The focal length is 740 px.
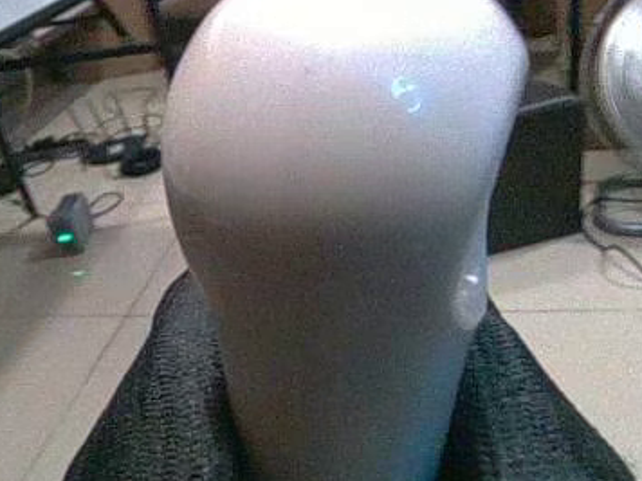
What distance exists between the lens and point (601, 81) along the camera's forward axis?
139.1 centimetres

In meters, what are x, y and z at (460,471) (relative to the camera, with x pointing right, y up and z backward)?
(0.012, -0.020, -0.066)

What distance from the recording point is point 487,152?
0.203ft

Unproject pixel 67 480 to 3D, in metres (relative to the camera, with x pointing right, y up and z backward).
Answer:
(-0.023, -0.022, -0.065)

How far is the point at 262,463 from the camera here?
0.062 m

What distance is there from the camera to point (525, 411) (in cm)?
6.6

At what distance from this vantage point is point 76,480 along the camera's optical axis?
0.206 ft

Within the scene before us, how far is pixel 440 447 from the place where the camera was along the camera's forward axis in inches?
2.49

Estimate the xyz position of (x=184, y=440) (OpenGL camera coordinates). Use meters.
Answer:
(-0.011, -0.017, -0.060)

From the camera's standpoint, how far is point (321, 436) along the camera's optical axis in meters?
0.058

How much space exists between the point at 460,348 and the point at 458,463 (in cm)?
1.4

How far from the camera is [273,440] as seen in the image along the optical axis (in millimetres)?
59

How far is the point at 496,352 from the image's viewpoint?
0.229 feet
